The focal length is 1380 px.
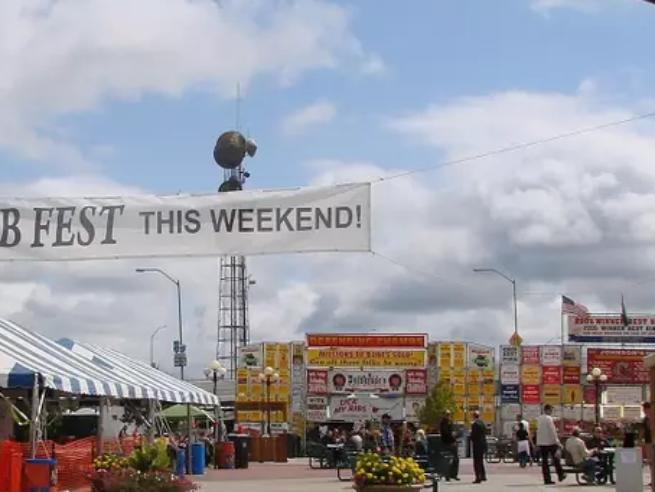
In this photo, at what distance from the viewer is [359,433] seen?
3670 cm

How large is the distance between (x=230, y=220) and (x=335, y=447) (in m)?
25.0

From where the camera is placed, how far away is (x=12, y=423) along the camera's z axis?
29.7 meters

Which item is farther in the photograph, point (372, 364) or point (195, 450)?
point (372, 364)

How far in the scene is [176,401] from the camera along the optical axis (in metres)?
37.3

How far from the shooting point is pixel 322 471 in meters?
42.3

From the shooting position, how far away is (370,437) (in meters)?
38.5

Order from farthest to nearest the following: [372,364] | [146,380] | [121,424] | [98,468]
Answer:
1. [372,364]
2. [121,424]
3. [146,380]
4. [98,468]

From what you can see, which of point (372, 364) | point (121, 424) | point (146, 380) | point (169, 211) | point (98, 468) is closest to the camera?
point (169, 211)

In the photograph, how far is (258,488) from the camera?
101 ft

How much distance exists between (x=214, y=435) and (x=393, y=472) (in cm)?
3348

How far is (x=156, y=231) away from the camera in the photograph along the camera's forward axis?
1511 centimetres

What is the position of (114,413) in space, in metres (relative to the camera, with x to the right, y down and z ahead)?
(-6.36, 5.01, 40.93)

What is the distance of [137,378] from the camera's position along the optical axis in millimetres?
34913

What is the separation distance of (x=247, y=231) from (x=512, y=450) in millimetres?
41911

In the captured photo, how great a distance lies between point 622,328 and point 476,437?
4542cm

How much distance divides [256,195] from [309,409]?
62.2m

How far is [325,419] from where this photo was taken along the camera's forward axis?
76.5m

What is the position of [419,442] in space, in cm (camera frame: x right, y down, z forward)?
(209, 451, 3200)

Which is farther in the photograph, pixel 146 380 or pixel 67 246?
pixel 146 380

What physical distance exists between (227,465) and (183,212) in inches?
1259

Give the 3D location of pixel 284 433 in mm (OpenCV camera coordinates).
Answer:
(-1789, 7830, 57648)

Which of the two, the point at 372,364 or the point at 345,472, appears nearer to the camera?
the point at 345,472
